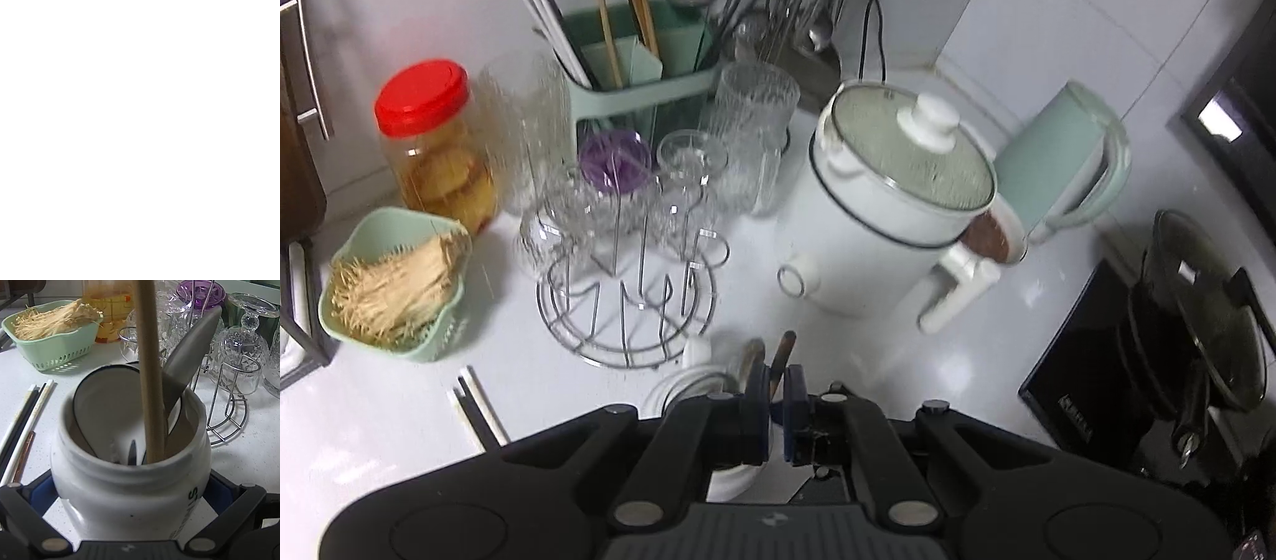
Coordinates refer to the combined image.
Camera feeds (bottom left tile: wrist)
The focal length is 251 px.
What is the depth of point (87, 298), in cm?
38.0
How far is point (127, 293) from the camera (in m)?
0.38
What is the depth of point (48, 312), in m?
0.34
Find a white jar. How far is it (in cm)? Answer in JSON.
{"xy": [130, 484], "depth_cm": 8.2}
